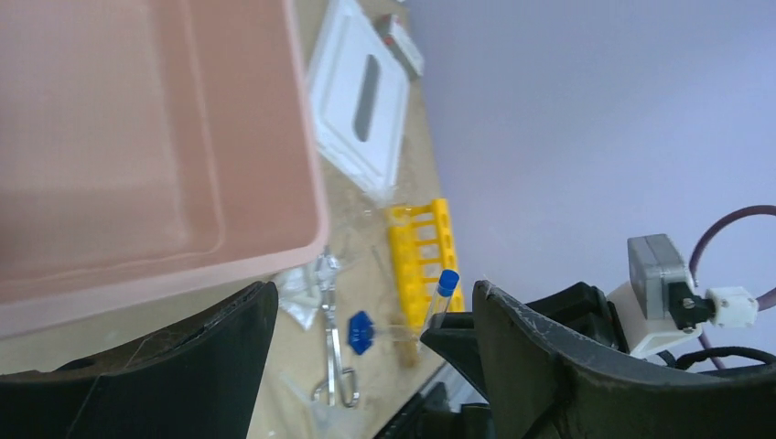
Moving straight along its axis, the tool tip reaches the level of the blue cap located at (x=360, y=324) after 0.174m.
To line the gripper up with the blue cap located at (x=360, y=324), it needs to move 0.038m to the left.
